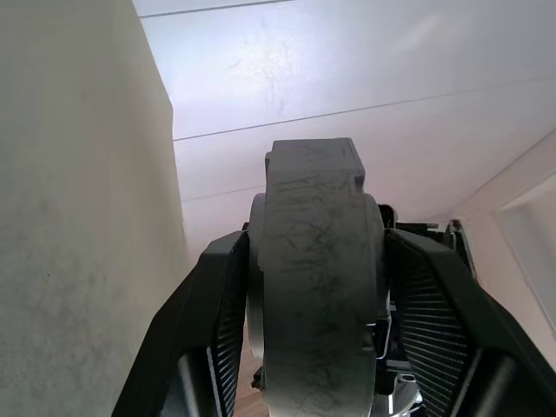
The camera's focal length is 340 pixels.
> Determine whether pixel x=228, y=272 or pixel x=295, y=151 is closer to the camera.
Pixel x=228, y=272.
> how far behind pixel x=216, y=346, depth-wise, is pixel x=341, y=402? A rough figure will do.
2 centimeters.
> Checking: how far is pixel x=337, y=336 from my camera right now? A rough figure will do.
8 centimeters.
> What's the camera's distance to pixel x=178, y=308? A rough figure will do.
7 centimeters.
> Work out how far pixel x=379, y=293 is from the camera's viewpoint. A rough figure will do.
9 centimeters.
